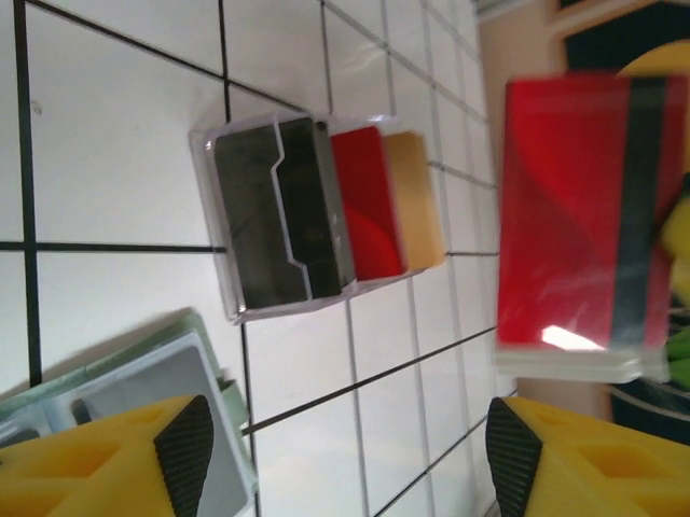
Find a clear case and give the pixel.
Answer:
[224,293]

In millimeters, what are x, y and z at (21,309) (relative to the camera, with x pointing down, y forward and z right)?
(18, 157, -120)

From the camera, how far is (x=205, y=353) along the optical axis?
20.1 cm

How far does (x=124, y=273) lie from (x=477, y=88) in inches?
23.02

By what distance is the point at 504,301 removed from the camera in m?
0.14

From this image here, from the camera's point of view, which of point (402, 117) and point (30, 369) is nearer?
point (30, 369)

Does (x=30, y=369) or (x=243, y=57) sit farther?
(x=243, y=57)

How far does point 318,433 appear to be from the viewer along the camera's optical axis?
27.8cm

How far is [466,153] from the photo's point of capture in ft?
1.83

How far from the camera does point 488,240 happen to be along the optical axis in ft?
1.94

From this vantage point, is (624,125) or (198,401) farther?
(624,125)

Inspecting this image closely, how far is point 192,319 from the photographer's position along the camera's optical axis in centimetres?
21.3

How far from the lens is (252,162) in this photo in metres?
0.22

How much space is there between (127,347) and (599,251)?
7.39 inches

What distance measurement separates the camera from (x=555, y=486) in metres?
0.07

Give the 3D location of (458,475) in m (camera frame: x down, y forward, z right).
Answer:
(0.223, 0.440, 0.120)

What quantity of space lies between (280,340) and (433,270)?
8.95 inches

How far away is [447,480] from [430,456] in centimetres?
4.8
